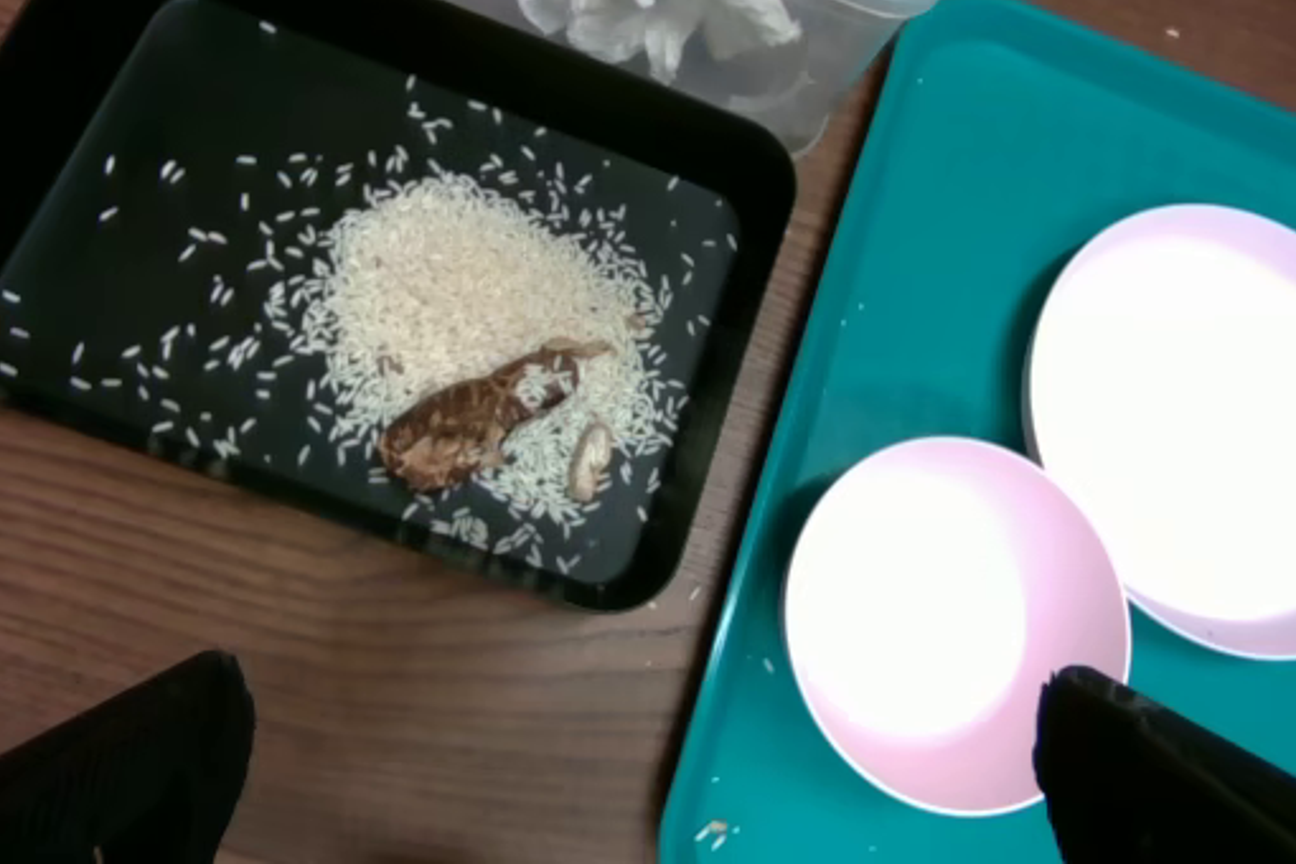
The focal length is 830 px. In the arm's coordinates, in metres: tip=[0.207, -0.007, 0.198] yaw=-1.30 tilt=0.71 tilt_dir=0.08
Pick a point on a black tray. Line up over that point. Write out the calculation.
Black tray: at (146, 74)
Spot straight below the gripper: (549, 637)
Gap right in the image: about -0.162 m
Gap up in the image: about 0.205 m
Image right, in the arm's axes = (cos(yaw), sin(yaw)) = (cos(-1.30), sin(-1.30)) = (0.267, -0.964)
Image up, in the arm's axes = (-sin(yaw), cos(yaw)) = (0.964, 0.267)
Move = gap right * image right + gap up * image up = -0.162 * (0.267, -0.964) + 0.205 * (0.964, 0.267) = (0.154, 0.211) m
Goal = tip + move = (0.207, -0.007) + (0.154, 0.211) = (0.361, 0.204) m
Length of the move = sqrt(0.154^2 + 0.211^2) = 0.261 m
Lined up before moving (within 0.02 m)? 0.261 >= 0.02, so no
